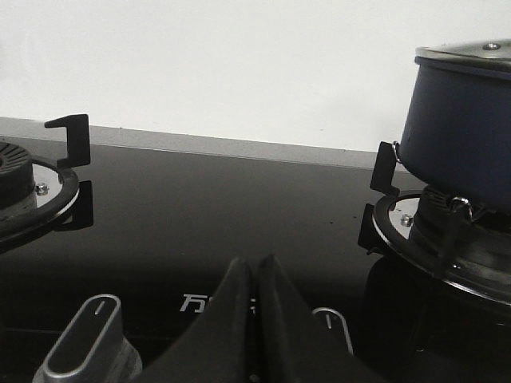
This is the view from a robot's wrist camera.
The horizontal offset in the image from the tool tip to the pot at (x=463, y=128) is 13.2 centimeters to the right.
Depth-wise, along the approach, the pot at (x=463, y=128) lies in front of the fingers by 14.4 centimeters.
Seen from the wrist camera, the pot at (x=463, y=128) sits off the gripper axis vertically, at 1.2 centimeters up.
